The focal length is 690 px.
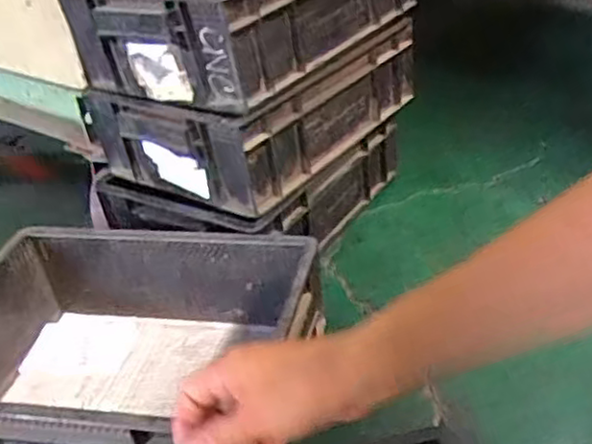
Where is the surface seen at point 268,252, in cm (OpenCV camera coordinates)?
(-2.8, 3.1, 69.9)

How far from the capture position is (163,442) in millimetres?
528

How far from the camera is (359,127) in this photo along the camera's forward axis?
84.3 centimetres

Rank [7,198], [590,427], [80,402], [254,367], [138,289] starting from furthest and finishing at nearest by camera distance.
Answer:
[7,198] → [138,289] → [80,402] → [590,427] → [254,367]

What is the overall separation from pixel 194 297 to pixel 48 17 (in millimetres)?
345

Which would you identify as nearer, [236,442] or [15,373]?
[236,442]

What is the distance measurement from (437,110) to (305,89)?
54.1 centimetres

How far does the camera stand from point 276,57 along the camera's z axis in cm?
69.0

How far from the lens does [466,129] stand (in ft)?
4.000

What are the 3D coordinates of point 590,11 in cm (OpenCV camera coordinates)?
(69.5, -49.9, 157.0)

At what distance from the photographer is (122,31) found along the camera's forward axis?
693 mm

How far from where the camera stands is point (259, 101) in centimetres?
67.0

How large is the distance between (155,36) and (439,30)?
3.124 ft

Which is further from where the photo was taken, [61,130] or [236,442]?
[61,130]

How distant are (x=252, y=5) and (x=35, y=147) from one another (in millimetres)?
714

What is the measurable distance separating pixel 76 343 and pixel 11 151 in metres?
0.621

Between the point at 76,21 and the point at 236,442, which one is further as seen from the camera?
the point at 76,21

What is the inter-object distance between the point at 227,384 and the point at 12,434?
27.7 centimetres

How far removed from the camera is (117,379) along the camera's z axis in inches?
28.32

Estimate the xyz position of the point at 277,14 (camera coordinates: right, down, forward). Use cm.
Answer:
(-1.7, -20.2, 67.2)

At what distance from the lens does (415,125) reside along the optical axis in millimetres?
1176

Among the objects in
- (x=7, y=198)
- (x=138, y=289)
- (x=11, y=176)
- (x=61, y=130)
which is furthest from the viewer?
(x=11, y=176)

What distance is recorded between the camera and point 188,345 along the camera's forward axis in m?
0.746
